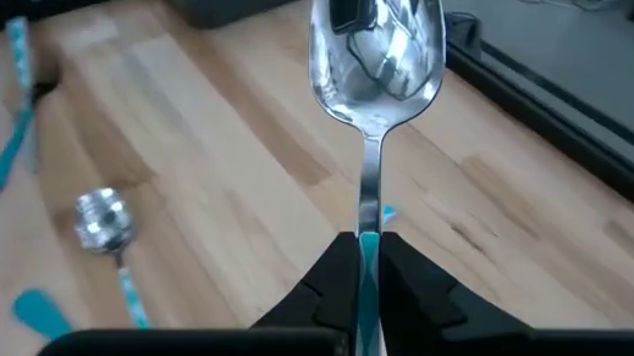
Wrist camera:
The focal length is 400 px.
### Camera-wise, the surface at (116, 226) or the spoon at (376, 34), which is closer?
The spoon at (376, 34).

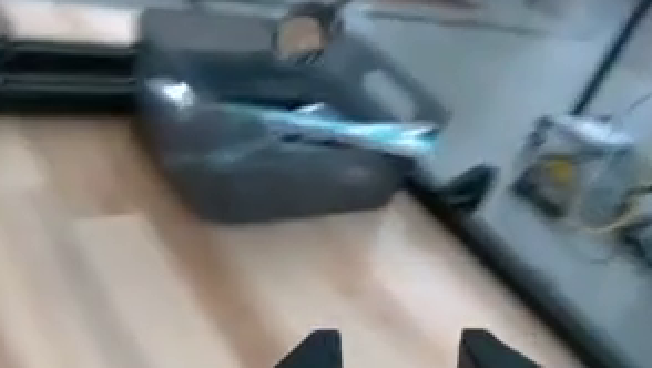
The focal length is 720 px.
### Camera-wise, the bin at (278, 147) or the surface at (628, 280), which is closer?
The bin at (278, 147).

